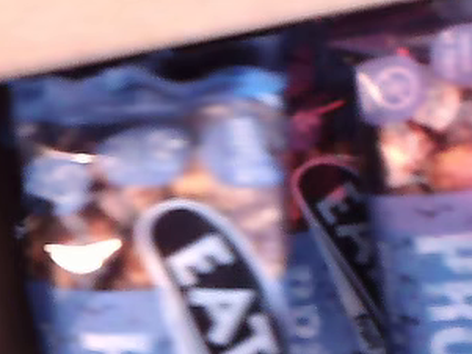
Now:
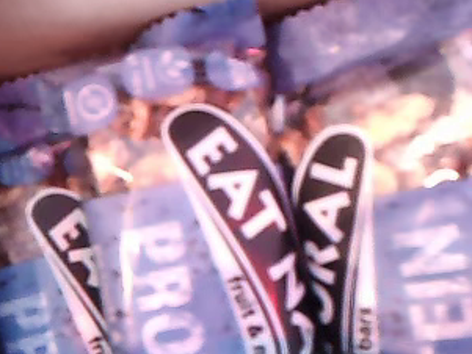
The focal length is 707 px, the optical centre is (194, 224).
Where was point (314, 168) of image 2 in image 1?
out of view
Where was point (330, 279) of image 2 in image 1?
out of view
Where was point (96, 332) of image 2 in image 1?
[363, 312]
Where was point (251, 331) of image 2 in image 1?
out of view
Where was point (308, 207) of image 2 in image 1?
out of view
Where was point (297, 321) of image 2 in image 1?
out of view
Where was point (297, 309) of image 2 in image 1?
out of view
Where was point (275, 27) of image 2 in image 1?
out of view
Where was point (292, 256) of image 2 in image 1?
out of view
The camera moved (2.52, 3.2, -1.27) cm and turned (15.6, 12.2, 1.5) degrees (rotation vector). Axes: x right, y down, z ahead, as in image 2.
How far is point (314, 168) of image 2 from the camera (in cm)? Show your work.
In image 1: out of view, so can't triangulate
Estimated depth ≈ 12.8 cm
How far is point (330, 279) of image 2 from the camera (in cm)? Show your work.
In image 1: out of view, so can't triangulate
Estimated depth ≈ 12.7 cm
